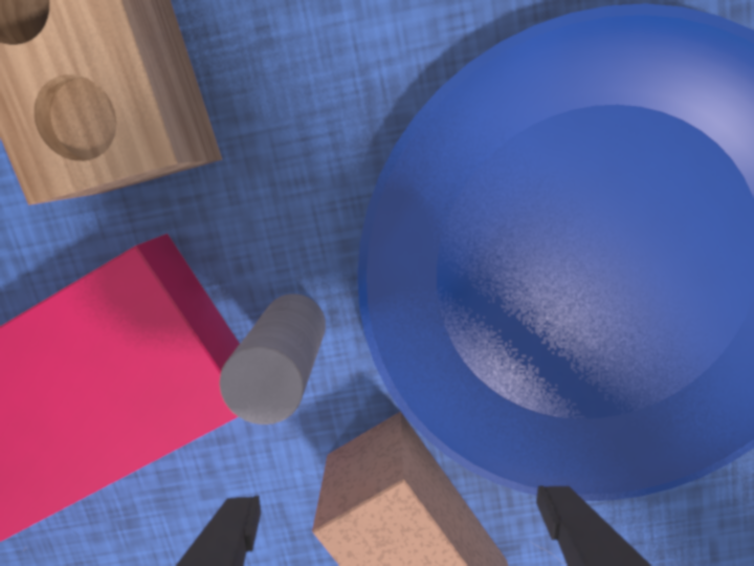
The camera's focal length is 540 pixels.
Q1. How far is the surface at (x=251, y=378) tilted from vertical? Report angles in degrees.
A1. 90

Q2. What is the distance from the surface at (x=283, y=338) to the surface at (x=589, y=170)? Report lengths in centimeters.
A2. 15.0

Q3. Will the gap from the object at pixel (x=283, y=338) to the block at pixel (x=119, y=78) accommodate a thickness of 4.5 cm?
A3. yep

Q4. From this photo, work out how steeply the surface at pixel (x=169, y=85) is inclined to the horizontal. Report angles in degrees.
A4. 90

